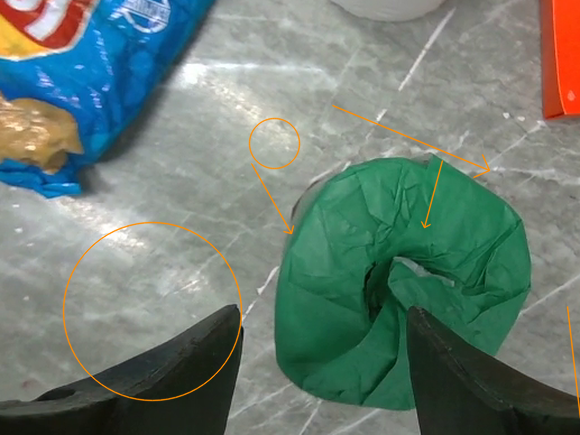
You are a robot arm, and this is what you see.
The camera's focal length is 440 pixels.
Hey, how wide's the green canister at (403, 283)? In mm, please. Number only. 109
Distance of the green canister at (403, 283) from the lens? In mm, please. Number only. 188
